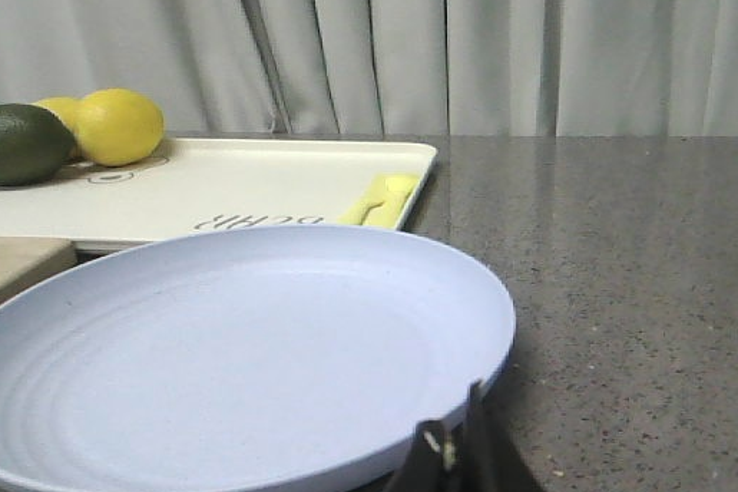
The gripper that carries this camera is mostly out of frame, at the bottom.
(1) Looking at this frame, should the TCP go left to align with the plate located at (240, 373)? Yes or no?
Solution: Yes.
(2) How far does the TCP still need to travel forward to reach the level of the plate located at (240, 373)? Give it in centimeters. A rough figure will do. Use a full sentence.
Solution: Measured along the approach axis, the fingertips are short of the plate located at (240, 373) by 18 centimeters.
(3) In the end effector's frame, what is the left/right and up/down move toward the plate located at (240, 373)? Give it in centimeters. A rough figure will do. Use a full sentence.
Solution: The alignment correction needed for the plate located at (240, 373) in the gripper's own frame is 10 centimeters left and 8 centimeters down.
